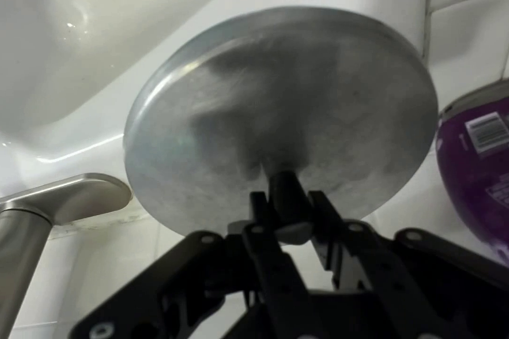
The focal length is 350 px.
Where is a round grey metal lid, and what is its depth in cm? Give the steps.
Position in the image: (294, 91)
Endpoints: (124, 135), (436, 99)
Size in pixels = √((436 - 124)² + (135 - 99)²) = 314 px
Physical size ≈ 14.0 cm
Depth = focal length × physical size / size in pixels = 350 × 14.0 / 314 = 15.6 cm
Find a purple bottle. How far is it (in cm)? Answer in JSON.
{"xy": [481, 138], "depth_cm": 24.4}
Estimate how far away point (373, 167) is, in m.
0.18
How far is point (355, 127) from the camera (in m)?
0.16
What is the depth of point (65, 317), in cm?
36.5
